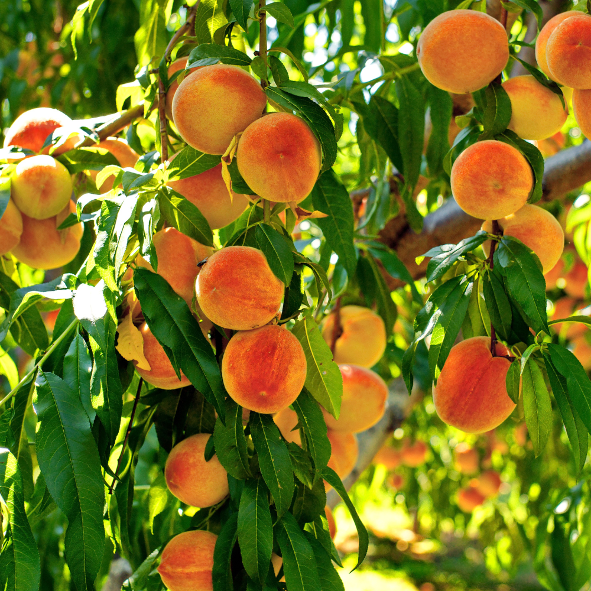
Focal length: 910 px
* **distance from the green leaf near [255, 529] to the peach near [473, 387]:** 22.7 centimeters
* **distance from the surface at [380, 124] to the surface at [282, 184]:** 32.1 centimeters
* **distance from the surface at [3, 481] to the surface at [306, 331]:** 26.4 centimeters
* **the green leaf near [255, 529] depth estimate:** 70.2 centimeters
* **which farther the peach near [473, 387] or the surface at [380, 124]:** the surface at [380, 124]
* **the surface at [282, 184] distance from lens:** 70.7 centimeters
